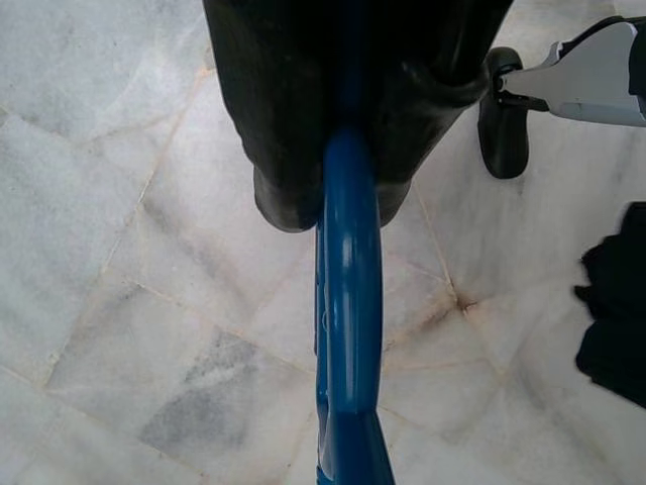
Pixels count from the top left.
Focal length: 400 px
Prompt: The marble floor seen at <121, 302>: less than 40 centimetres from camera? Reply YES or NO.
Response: NO

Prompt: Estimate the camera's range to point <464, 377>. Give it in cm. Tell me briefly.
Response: In camera coordinates, point <464, 377> has a depth of 65.1 centimetres.

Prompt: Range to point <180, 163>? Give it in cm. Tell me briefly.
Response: The z-distance from the camera to point <180, 163> is 61.5 centimetres.

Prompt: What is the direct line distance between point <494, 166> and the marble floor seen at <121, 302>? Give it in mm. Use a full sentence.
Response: The vector from point <494, 166> to the marble floor seen at <121, 302> has a length of 616 millimetres.

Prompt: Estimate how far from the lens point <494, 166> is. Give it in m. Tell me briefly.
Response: Along the camera's viewing axis, point <494, 166> is 0.601 metres out.

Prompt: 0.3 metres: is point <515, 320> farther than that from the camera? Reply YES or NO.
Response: YES

